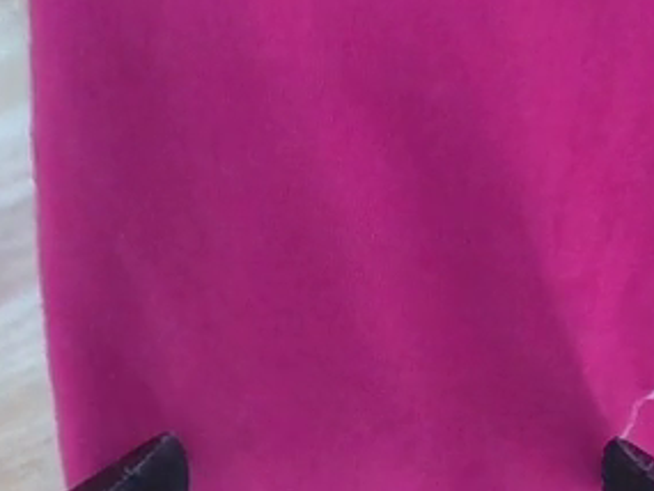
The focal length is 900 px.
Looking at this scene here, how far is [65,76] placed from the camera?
0.457 ft

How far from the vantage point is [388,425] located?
15.3 cm

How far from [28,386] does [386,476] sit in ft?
0.208

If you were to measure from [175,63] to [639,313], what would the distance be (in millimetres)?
84

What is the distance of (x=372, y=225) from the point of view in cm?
14.4

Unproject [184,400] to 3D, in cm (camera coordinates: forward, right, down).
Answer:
(15.3, -2.4, 2.6)

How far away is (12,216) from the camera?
0.482ft

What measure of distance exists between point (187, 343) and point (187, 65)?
0.044m

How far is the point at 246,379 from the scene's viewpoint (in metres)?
0.151

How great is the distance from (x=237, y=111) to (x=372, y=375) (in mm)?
48

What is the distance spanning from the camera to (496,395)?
0.151 m

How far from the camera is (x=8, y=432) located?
0.515 feet

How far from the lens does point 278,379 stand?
0.151 meters

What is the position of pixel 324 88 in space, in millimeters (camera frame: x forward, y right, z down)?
(139, 0, -23)

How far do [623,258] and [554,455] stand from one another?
37 millimetres

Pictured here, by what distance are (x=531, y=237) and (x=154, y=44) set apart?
0.065 m

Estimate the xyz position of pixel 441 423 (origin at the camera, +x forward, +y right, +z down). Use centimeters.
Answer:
(15.2, 2.0, 3.1)

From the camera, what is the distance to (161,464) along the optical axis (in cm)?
13.9
